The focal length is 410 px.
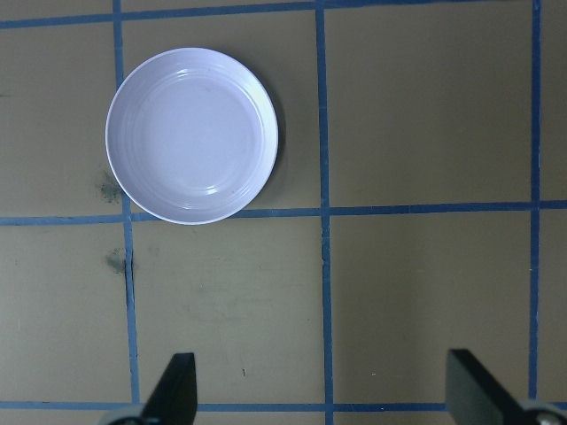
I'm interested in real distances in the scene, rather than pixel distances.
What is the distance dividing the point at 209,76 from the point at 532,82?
36.9cm

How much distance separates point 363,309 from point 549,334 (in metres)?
0.218

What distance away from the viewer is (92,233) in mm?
503

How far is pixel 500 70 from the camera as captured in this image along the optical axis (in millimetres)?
463

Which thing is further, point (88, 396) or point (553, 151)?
point (88, 396)

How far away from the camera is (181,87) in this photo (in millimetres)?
480

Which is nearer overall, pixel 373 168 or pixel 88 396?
pixel 373 168

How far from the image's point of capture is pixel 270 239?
49.0 cm

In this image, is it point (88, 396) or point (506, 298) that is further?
point (88, 396)

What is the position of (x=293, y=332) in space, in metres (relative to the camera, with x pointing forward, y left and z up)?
(0.495, -0.006, -0.148)

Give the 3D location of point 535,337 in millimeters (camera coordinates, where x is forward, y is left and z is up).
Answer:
(478, -290, -150)

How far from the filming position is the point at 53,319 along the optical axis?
51.2 cm

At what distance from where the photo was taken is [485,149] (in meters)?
0.469

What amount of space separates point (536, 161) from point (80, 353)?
1.954 ft

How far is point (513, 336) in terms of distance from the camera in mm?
479

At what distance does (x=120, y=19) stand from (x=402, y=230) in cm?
41.8

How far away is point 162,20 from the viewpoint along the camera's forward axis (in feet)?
1.585

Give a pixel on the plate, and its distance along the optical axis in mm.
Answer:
(191, 134), 486 mm
